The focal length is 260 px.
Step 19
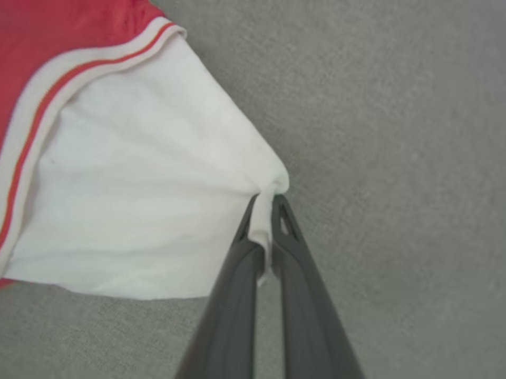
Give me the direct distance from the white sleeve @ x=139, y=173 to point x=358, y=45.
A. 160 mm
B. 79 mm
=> A
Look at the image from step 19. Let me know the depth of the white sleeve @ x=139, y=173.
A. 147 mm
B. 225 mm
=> A
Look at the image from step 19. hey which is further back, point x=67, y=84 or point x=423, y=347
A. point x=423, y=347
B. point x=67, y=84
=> A
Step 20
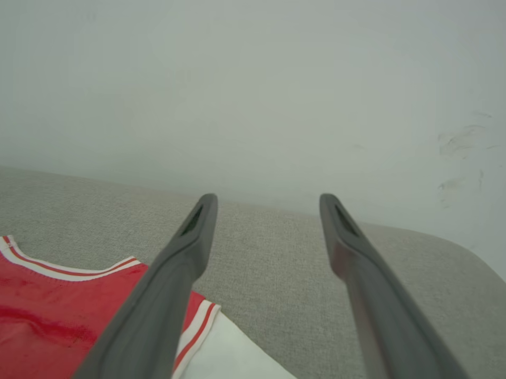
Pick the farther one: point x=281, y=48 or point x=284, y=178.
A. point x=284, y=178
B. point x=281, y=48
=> A
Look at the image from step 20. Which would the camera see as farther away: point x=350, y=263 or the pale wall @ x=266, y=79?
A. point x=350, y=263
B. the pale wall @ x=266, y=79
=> B
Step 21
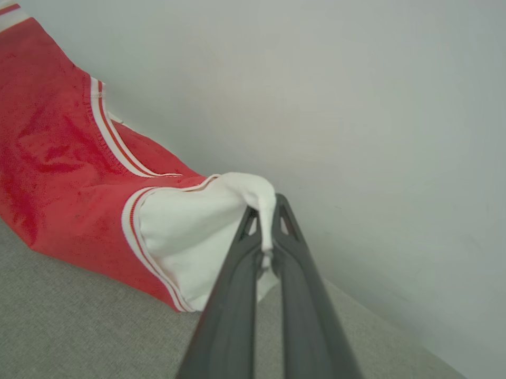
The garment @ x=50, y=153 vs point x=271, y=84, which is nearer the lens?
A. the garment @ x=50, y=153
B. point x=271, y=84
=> A
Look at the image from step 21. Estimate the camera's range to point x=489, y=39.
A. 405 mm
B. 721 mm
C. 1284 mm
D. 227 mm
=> D
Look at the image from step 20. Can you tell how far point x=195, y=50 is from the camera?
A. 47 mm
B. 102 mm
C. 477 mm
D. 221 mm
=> C
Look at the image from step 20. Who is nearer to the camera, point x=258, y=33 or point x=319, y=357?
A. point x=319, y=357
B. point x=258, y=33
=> A
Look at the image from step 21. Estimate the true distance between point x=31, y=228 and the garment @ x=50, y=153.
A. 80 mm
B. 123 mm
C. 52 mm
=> A
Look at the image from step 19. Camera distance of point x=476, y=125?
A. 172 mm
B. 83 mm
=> A
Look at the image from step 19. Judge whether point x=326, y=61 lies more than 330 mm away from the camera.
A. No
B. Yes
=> A
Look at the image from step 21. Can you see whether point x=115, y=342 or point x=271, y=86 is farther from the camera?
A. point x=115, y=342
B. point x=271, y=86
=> B
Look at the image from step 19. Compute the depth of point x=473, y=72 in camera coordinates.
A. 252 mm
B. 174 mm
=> B
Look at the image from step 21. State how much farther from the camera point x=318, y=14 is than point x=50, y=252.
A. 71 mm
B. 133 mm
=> A
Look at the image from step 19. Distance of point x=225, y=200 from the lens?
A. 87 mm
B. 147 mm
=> B
